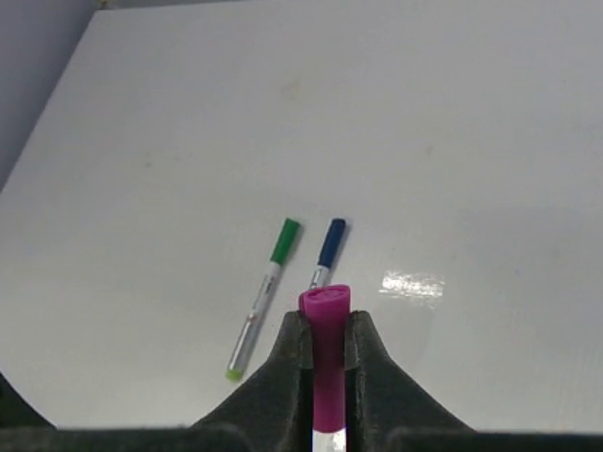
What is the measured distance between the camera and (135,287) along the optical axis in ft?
1.808

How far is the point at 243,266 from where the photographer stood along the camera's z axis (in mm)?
501

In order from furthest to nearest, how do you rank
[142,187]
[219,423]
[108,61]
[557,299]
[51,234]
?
[108,61], [51,234], [142,187], [557,299], [219,423]

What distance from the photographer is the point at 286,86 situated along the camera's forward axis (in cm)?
57.0

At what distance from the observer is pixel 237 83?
60.6 centimetres

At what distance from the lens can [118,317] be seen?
54.5 centimetres

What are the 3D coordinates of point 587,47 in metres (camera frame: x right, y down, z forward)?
(0.220, -0.137, 0.433)

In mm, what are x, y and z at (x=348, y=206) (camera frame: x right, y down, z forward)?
(39, -16, 475)

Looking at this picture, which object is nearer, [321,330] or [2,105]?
[321,330]

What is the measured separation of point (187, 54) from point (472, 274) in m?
0.431

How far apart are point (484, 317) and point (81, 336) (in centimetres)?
38.3

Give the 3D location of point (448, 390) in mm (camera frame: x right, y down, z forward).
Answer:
(99, 110, 374)

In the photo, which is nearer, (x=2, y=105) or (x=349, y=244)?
(x=349, y=244)

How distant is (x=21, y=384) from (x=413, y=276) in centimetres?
40.8

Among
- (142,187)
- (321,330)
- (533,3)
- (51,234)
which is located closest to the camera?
(321,330)

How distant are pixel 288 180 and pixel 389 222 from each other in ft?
0.366

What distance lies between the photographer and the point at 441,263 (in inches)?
16.34

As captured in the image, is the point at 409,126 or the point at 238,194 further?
the point at 238,194

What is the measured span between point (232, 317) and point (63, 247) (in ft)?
0.822

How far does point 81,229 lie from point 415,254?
1.238ft

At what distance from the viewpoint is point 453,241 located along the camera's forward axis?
418mm

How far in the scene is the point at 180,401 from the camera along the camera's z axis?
472mm

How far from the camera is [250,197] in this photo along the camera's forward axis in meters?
0.530
